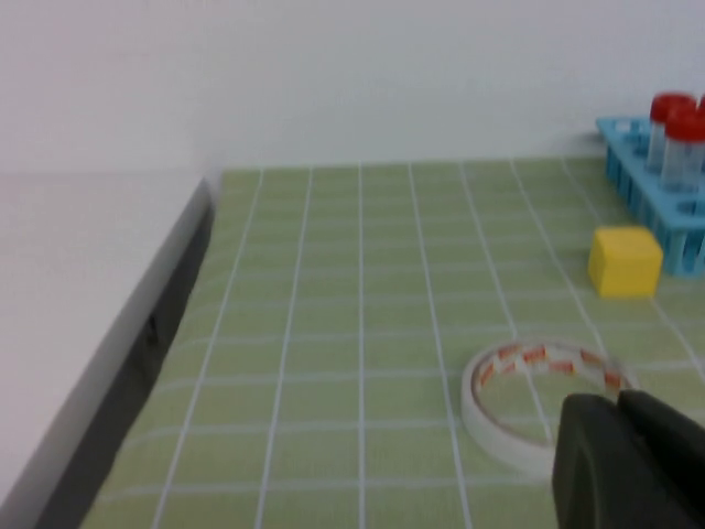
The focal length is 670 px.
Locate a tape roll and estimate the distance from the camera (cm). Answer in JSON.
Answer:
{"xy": [533, 391], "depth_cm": 39.5}

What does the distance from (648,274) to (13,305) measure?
1.511 ft

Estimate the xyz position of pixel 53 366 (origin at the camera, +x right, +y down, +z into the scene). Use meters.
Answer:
(-0.198, 0.062, 0.442)

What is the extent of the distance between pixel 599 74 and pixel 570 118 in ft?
0.161

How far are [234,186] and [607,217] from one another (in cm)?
36.1

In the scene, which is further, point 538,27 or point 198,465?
point 538,27

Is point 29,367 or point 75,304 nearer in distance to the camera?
point 29,367

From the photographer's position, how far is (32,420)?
1.308ft

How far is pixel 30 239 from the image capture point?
1.988 ft

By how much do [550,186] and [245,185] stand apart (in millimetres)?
304

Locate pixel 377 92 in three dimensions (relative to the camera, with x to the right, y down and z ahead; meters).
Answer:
(0.022, -0.181, 0.679)

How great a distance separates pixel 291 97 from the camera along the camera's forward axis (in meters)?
0.685

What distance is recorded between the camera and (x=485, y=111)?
68.5 centimetres

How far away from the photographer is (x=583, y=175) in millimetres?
664

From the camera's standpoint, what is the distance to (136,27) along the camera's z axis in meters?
0.656

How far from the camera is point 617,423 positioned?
0.326 feet

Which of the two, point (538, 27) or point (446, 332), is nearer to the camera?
point (446, 332)

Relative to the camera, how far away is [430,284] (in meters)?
0.503
